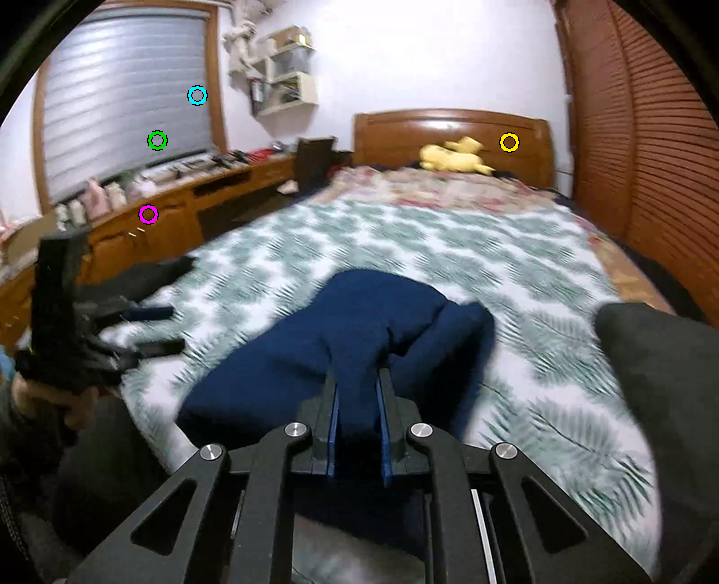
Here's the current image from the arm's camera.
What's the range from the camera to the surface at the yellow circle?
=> The depth is 1.5 m.
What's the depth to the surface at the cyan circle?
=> 1.4 m.
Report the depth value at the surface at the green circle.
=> 1.2 m from the camera.
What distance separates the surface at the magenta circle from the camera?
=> Roughly 1.1 m from the viewpoint.
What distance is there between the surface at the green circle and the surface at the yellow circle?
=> My estimate is 2.3 m.
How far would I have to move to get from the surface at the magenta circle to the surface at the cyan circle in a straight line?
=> About 1.1 m apart.
